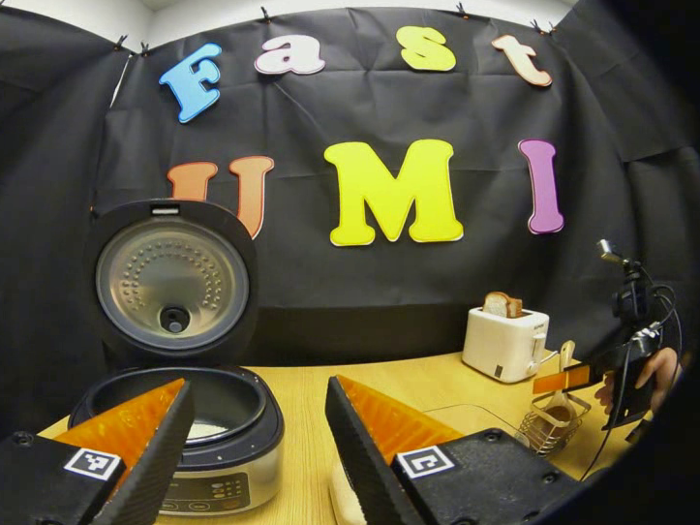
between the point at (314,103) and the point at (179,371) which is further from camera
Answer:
The point at (314,103).
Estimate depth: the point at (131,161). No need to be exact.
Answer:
Around 0.68 m.
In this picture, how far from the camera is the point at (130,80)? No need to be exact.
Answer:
Around 0.68 m.
